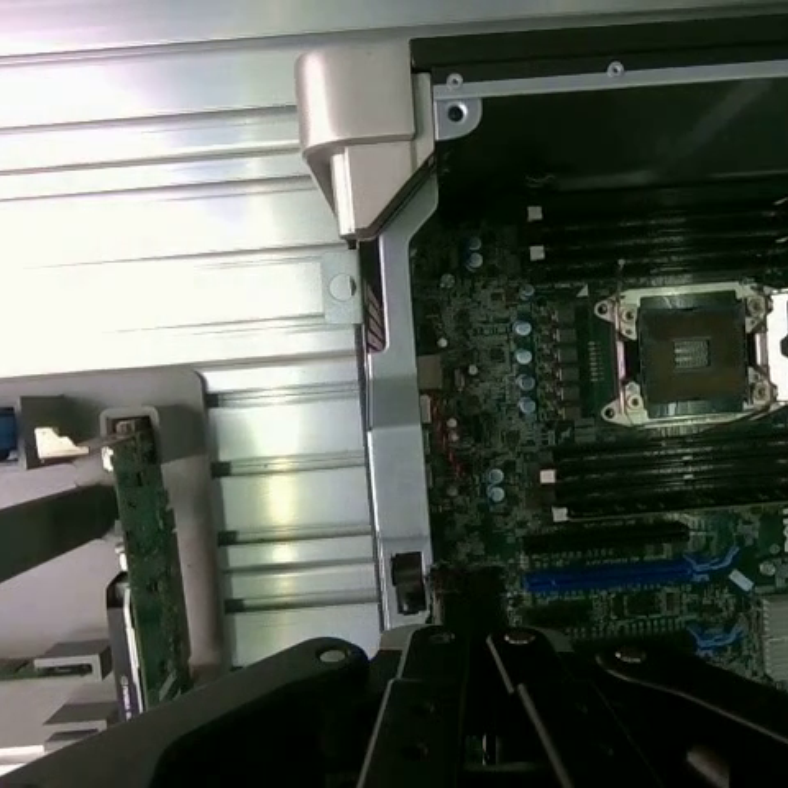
Side to side, the width of the CPU socket located at (690, 343) is about 3.1 inches.
The motherboard located at (683, 386) appears at a camera distance of 13.7 inches.
The segment joining the motherboard located at (683, 386) and the CPU socket located at (690, 343) has a length of 0.9 inches.
